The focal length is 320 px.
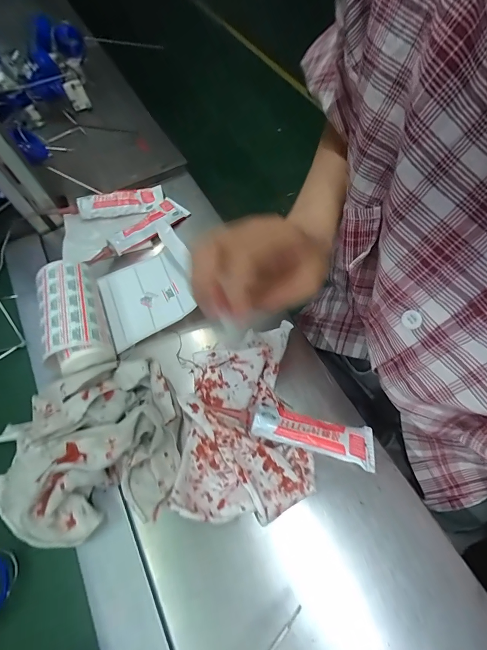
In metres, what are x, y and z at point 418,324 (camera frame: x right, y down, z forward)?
(0.113, 0.000, 0.204)

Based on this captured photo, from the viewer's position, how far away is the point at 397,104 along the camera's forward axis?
0.617 ft

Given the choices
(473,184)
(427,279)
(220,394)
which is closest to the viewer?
(473,184)

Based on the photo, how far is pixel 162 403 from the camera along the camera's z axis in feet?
0.927

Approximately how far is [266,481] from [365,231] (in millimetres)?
209

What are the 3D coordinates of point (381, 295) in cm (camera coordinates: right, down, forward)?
(9.3, -2.0, 21.5)

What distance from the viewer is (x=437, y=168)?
169 mm

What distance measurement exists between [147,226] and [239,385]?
0.760 ft

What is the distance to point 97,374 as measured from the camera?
0.300 m

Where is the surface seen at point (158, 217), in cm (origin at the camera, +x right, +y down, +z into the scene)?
(-10.7, -13.6, 40.1)

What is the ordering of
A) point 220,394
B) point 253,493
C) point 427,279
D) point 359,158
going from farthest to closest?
1. point 220,394
2. point 253,493
3. point 359,158
4. point 427,279

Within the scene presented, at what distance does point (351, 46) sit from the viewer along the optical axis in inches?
9.24

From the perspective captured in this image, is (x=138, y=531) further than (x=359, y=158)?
Yes

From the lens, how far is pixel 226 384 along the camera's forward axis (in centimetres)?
30.5

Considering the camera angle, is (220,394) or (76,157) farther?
(76,157)

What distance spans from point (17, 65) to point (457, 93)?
0.694m

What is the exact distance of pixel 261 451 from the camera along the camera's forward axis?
0.871 ft

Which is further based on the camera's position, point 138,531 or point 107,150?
point 107,150

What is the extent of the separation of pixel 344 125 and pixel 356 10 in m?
0.072

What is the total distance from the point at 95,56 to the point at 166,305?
548 millimetres

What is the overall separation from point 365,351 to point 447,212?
196 millimetres

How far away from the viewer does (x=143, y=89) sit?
728mm

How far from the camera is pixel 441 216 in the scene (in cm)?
17.7
